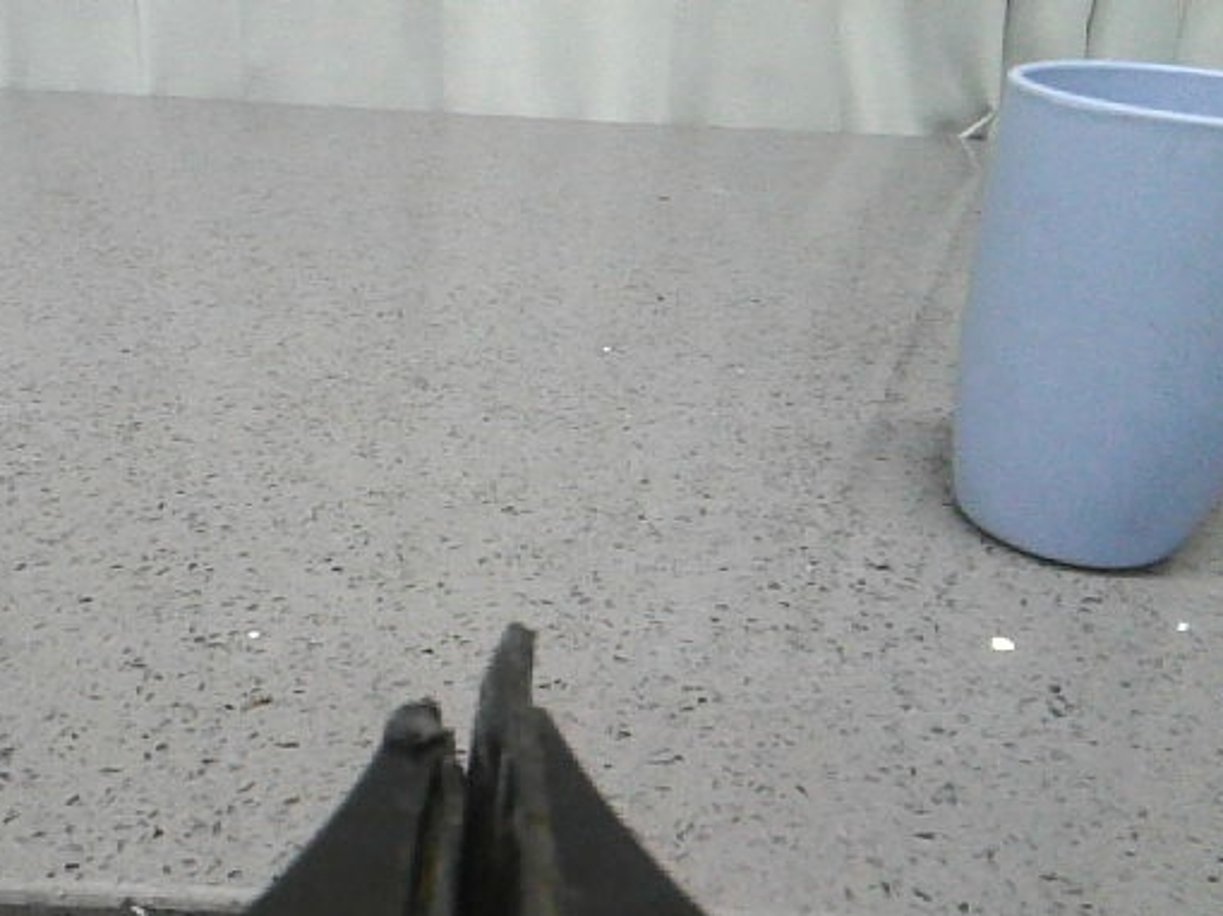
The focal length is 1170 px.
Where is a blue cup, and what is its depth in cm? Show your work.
Pixel: (1101, 396)
Edges: (1101, 63), (1101, 567)
Span in pixels = 567 - 63 = 504 px
Real span ≈ 12.0 cm
Distance = focal length × real span / span in pixels = 1170 × 12.0 / 504 = 27.9 cm
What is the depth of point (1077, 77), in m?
0.282
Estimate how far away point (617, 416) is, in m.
0.352
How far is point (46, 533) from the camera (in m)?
0.278
